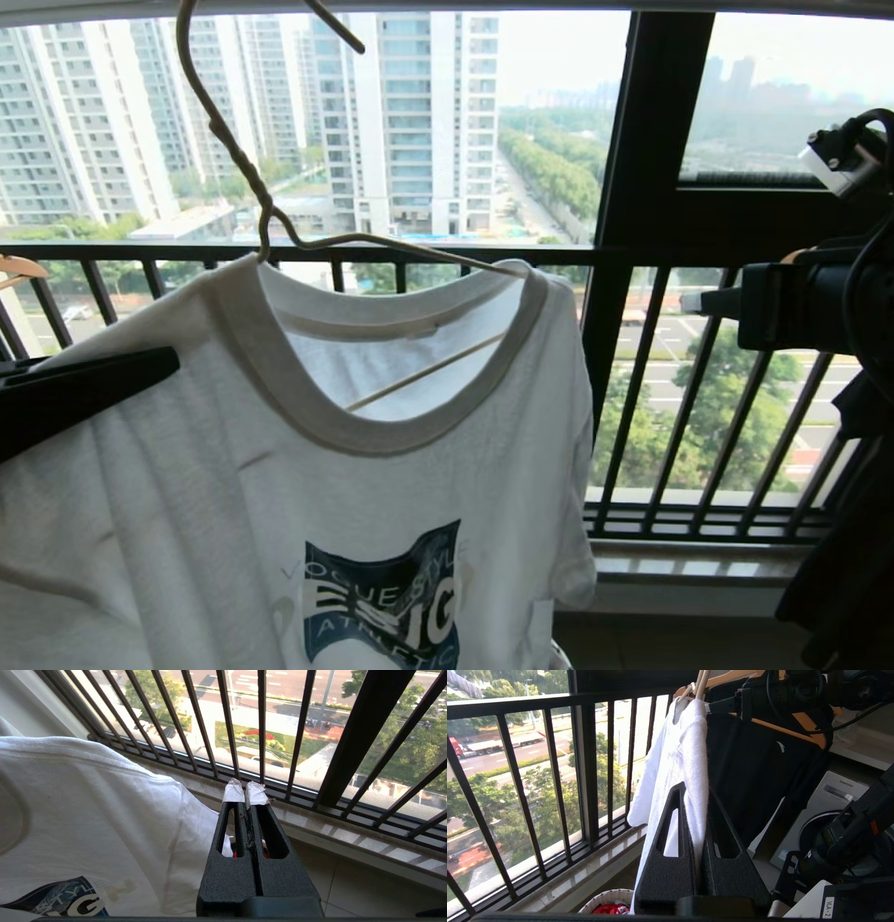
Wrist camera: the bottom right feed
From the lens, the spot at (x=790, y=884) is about 58.1 centimeters away.
